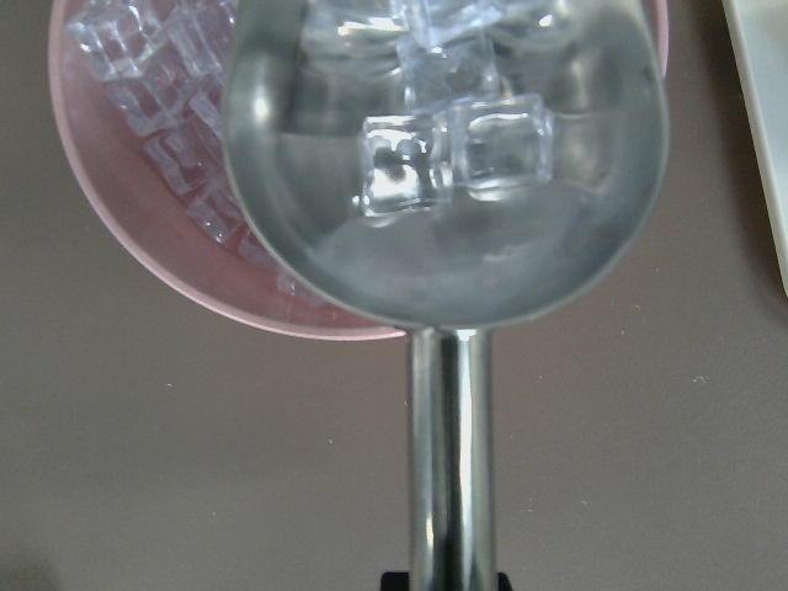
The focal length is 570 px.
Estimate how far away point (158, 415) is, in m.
0.27
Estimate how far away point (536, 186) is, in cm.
14.2
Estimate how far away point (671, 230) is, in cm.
26.7
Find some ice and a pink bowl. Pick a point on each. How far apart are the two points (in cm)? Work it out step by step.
Ice: at (118, 33), depth: about 19.4 cm
Pink bowl: at (127, 191), depth: about 19.9 cm
Gap in the image plane: about 5.3 cm
Depth gap = 19.9 - 19.4 = 0.5 cm
Total distance = sqrt(gap in the image plane^2 + depth gap^2) = sqrt(5.3^2 + 0.5^2) = 5.3 cm
